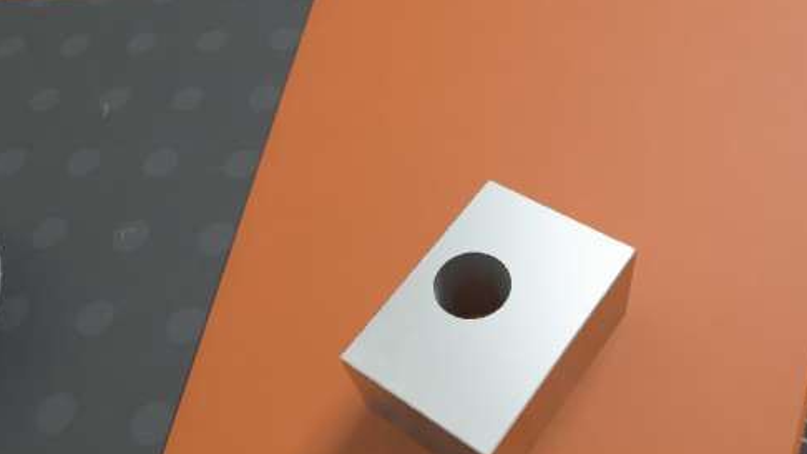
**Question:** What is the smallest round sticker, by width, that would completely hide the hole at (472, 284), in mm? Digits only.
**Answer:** 23

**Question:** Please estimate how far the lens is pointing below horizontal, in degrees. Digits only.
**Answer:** 53

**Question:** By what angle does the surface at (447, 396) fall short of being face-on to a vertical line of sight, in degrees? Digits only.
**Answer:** 0

